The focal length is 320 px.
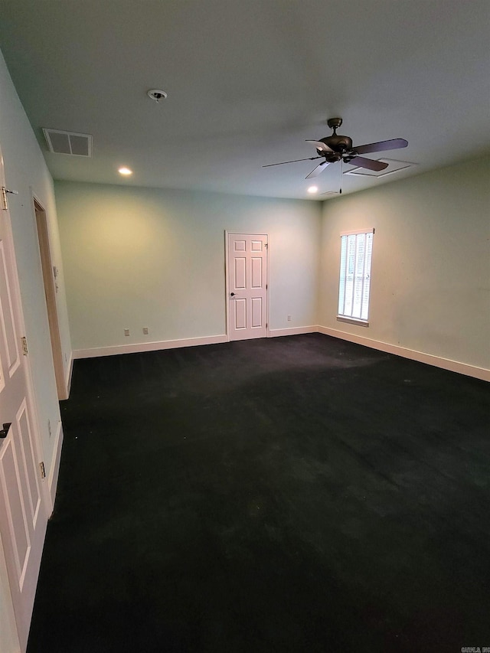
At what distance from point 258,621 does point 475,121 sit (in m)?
4.09

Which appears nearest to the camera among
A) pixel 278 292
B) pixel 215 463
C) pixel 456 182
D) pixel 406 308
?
pixel 215 463

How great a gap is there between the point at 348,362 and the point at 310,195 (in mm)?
3244

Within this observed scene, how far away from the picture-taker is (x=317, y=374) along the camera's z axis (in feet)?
14.7

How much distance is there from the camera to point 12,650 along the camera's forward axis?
3.82 feet

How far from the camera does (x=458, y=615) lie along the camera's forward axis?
141 centimetres

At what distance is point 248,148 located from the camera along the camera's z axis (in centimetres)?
354

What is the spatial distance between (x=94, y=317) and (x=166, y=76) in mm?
3977

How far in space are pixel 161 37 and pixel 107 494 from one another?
2840 millimetres

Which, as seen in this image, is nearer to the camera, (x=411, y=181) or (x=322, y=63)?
(x=322, y=63)

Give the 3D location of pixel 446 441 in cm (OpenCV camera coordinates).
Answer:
(177, 101, 283)

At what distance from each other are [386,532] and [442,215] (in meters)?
4.30

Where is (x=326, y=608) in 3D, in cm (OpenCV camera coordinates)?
(36, 126, 144)

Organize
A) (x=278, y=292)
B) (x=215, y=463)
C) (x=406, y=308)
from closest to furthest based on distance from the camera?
(x=215, y=463), (x=406, y=308), (x=278, y=292)

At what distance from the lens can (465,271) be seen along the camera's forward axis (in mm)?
4344

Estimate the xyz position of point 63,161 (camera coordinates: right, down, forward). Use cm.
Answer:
(-218, -199, 388)

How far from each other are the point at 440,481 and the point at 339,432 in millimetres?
856

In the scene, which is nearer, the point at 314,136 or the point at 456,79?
the point at 456,79

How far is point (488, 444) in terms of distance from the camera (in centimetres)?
277

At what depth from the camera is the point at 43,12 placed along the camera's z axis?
1648mm

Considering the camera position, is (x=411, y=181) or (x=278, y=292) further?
(x=278, y=292)

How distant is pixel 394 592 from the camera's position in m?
1.52

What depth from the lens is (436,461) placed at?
253 cm
